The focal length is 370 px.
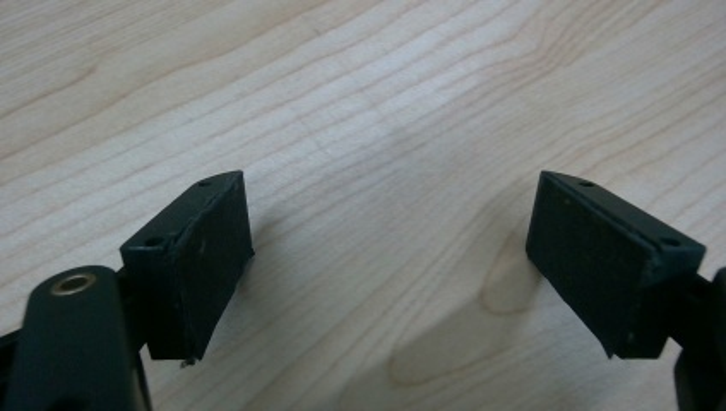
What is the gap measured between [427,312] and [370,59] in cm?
8.1

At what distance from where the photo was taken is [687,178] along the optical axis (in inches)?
4.26

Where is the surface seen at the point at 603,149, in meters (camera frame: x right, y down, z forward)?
(0.073, -0.017, 0.111)

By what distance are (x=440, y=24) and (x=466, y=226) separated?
0.236ft

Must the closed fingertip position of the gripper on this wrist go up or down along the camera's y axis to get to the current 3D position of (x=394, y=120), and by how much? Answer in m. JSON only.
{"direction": "up", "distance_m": 0.032}

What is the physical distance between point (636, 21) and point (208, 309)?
0.161 metres

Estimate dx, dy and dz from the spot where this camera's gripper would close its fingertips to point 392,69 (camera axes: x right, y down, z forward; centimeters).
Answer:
(0.0, -5.1, 0.8)

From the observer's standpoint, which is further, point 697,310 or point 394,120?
point 394,120

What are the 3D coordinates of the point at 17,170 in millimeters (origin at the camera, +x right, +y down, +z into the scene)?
(-100, -10, 107)

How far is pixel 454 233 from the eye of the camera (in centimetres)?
10.2

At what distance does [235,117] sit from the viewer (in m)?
0.114

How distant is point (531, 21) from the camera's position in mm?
128

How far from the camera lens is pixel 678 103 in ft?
0.384

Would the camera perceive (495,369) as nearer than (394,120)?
Yes

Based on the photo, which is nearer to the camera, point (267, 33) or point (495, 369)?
point (495, 369)

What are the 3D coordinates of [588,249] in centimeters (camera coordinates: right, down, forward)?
(4.5, 0.9, 7.4)

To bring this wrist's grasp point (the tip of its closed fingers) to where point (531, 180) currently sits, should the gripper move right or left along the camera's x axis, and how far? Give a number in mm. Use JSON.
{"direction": "right", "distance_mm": 39}

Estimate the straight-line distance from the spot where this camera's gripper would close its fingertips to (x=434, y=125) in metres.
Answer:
0.033

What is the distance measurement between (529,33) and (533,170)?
0.052 meters

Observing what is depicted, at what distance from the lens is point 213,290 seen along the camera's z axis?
0.073m

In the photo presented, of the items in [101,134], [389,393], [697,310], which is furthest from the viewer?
[101,134]

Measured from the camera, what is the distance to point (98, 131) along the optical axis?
112 mm

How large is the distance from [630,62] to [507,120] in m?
0.050

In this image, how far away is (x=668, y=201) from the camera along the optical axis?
106mm

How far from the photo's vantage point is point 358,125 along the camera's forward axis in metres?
0.113

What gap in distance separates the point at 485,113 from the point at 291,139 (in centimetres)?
6.0

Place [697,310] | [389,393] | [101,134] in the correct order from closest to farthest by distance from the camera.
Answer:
1. [697,310]
2. [389,393]
3. [101,134]
